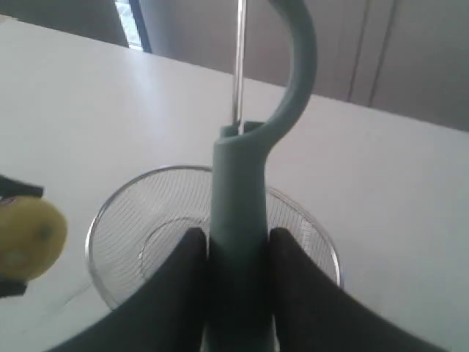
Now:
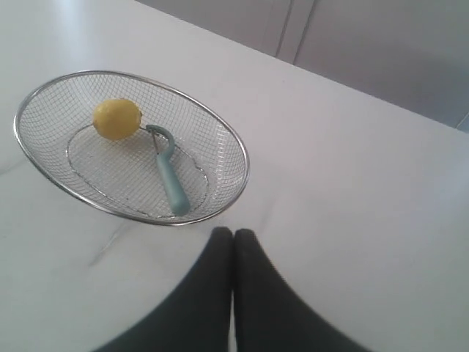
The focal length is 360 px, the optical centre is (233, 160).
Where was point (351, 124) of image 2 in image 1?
[460, 189]
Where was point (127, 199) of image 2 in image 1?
hidden
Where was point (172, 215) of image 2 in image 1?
hidden
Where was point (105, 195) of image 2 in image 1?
hidden
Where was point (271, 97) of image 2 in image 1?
[355, 162]
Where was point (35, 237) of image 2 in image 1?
out of view
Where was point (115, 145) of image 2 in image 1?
hidden
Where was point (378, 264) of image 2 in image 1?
out of view
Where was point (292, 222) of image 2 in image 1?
hidden
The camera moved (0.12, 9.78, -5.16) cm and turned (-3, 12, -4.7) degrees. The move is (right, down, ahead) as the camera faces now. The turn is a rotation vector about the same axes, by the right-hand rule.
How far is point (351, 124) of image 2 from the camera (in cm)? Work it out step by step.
Match in image 1: (460, 189)
Lens distortion: small
Without the rotation = (460, 189) rotated by (3, -12, 4.7) degrees = (363, 182)
Shift in y = 182 - 124 = 58 px
Pixels from centre = 182 - 160 = 22 px
Depth = (focal length * move down - pixels from centre * move ahead) / shift = (360 * 9.78 - 22 * (-5.16)) / 58 = (3520.8 - (-113.52)) / 58 = 3634.32 / 58 = 62.7 cm
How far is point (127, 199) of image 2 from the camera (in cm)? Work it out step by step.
Match in image 1: hidden, so can't triangulate
Depth: about 46.3 cm
